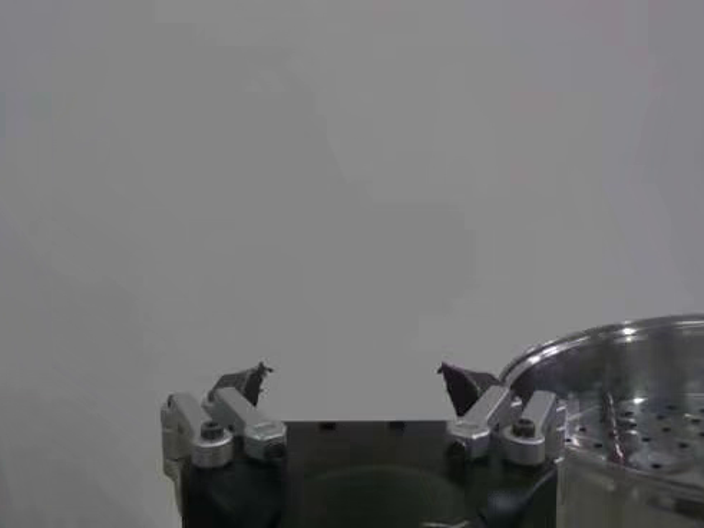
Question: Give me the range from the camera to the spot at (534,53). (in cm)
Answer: 60.1 cm

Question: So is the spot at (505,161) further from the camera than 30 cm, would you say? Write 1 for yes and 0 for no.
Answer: 1

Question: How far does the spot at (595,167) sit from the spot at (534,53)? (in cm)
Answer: 16.4 cm

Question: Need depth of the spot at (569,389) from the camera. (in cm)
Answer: 42.7 cm

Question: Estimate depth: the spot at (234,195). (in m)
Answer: 0.583 m

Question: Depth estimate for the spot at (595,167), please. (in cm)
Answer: 62.1 cm

